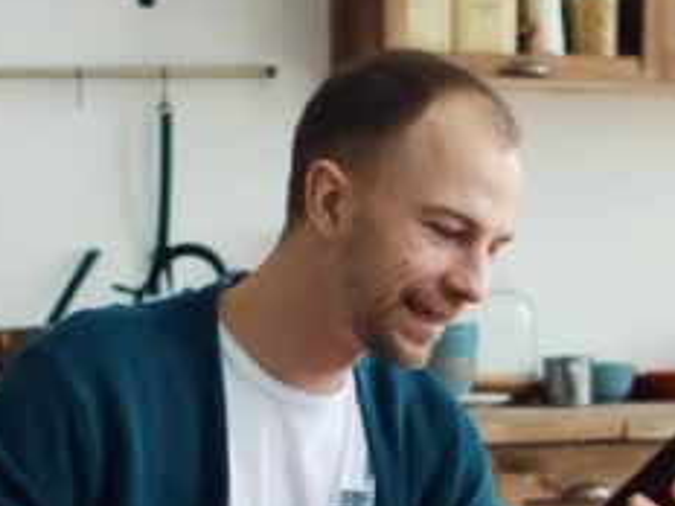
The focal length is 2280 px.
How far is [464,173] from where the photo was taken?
5.75ft

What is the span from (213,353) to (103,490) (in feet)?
0.47

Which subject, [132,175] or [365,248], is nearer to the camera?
[365,248]

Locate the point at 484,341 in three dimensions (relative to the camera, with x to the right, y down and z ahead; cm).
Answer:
(25, 15, 391)

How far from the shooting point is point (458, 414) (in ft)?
6.26

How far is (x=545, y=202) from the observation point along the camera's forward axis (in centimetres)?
400

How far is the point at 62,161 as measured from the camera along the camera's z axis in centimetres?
369

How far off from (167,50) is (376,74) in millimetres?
1973

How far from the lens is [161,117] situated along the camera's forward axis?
147 inches

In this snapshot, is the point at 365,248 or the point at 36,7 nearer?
the point at 365,248

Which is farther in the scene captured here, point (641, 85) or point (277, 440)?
point (641, 85)

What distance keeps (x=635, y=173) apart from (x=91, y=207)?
3.28 feet

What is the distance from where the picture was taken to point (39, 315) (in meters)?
3.69

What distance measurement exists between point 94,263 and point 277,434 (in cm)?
192

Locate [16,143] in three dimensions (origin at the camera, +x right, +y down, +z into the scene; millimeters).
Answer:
(-515, -174, 3671)

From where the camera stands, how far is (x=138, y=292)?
364 cm

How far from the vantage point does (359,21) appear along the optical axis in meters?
3.70

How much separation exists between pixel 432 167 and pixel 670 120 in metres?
2.39

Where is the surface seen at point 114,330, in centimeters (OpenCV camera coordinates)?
(-18, 6, 180)

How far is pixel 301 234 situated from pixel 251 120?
1979 mm

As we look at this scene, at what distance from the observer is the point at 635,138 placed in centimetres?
406
